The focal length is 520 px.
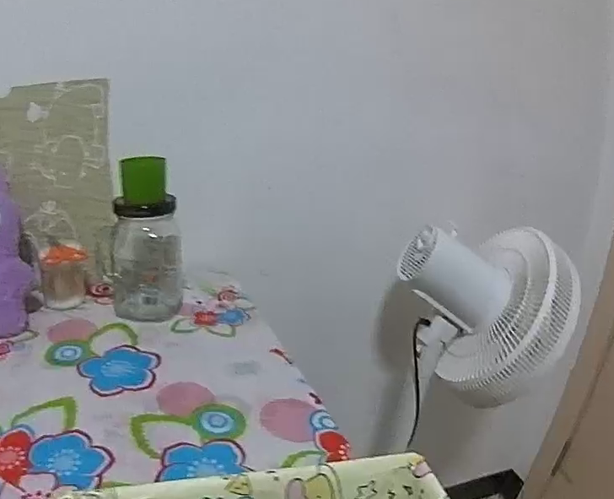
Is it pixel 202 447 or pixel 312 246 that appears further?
pixel 312 246

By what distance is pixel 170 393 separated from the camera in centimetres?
45.4

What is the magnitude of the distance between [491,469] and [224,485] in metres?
1.26

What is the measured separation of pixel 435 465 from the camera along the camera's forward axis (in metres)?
1.15

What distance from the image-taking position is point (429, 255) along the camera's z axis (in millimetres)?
713

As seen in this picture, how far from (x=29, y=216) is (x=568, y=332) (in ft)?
2.44

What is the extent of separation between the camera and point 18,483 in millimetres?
316

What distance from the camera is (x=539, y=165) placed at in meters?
0.95

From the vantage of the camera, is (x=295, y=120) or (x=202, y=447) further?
(x=295, y=120)

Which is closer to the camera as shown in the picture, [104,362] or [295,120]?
[104,362]

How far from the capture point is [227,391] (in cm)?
47.0

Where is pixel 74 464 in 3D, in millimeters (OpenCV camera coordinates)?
(-177, 163, 346)

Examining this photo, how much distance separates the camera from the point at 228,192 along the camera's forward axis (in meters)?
0.73

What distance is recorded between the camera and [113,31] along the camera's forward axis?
0.60m

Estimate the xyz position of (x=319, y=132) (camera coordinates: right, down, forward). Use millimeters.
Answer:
(24, -174, 761)

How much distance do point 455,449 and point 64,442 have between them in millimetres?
1019

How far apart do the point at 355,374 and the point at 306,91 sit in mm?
502

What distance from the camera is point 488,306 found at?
0.73 m

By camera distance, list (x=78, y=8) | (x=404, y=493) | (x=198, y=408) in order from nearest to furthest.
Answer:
1. (x=404, y=493)
2. (x=198, y=408)
3. (x=78, y=8)

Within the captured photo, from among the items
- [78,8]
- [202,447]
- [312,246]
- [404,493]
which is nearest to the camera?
[404,493]

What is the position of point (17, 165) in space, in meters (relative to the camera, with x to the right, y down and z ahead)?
(-0.362, -0.127, 0.599)

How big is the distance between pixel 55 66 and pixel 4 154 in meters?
0.13

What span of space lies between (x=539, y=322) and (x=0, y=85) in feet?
2.48
